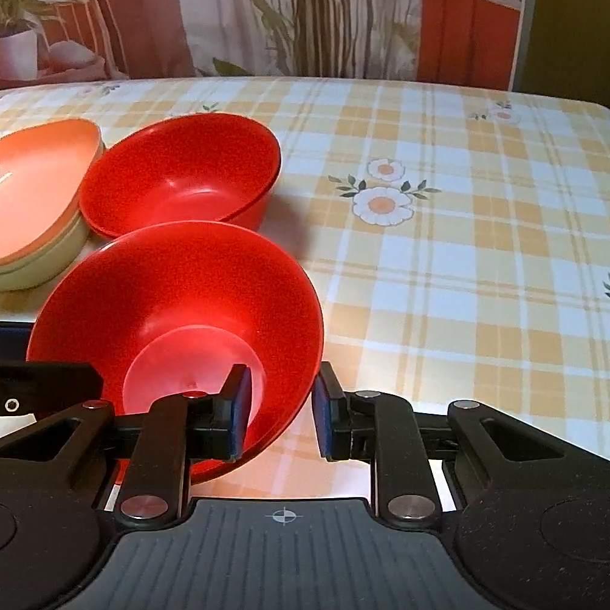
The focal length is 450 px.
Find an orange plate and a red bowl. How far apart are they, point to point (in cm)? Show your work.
Orange plate: pixel (11, 197), depth ≈ 33.0 cm
Red bowl: pixel (180, 302), depth ≈ 20.1 cm
Difference in the image plane ≈ 19.6 cm
Depth difference = 33.0 - 20.1 = 12.9 cm
Total distance = sqrt(difference in the image plane^2 + depth difference^2) = sqrt(19.6^2 + 12.9^2) = 23.5 cm
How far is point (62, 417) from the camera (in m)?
0.081
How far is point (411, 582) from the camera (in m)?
0.042
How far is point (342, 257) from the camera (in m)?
0.268
